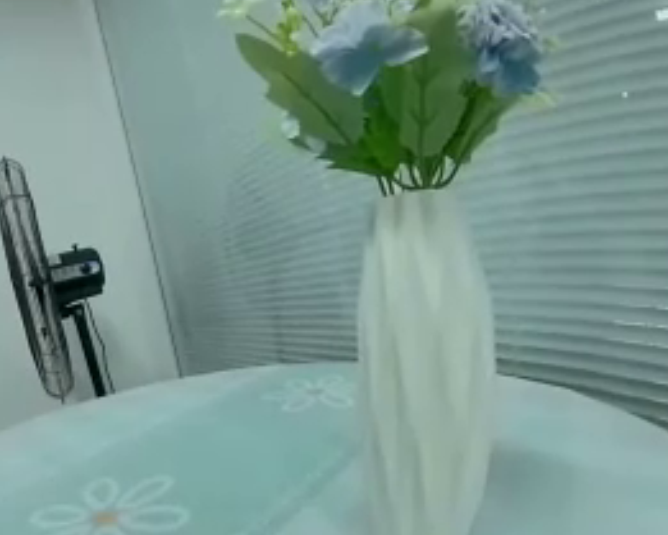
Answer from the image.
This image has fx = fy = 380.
Query: quick check: point (24, 180) or point (11, 103) closer to cam?
Result: Point (24, 180).
Query: What's the camera depth reading for point (124, 188)?
Result: 1.53 m.
Query: How far into the scene is point (111, 264), counting from the camera?
Result: 1.44 m.
Query: Work out whether point (523, 280) or point (175, 119) is the more distant one.
Result: Point (175, 119).
